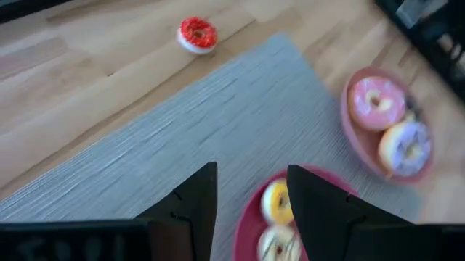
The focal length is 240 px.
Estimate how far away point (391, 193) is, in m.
0.359
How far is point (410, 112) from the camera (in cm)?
37.7
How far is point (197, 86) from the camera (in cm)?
29.1
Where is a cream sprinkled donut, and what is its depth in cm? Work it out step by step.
Position in the image: (404, 149)
Edge pixels: (405, 122), (405, 176)
Size in pixels = 176 − 122 = 54 px
Real size ≈ 7.9 cm
Distance = focal length × real size ÷ size in pixels = 240 × 7.9 ÷ 54 = 35.1 cm
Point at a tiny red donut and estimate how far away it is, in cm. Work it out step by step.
Position in the image: (197, 29)
Edge pixels: (181, 23), (216, 41)
Size in pixels = √((216 − 181)² + (41 − 23)²) = 39 px
Real size ≈ 4.7 cm
Distance = focal length × real size ÷ size in pixels = 240 × 4.7 ÷ 39 = 28.9 cm
